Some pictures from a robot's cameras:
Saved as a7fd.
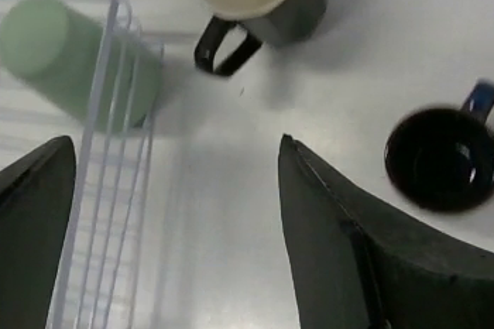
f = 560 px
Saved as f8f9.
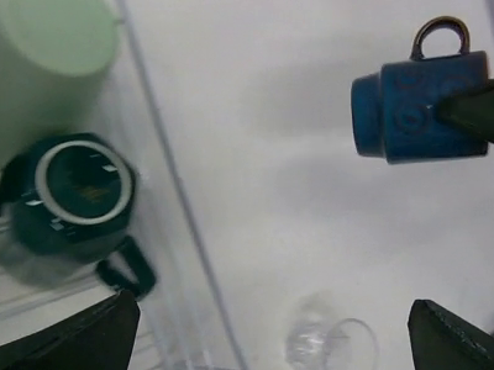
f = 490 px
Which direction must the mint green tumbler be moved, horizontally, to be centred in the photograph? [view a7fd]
right
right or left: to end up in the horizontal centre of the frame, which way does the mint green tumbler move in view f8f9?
right
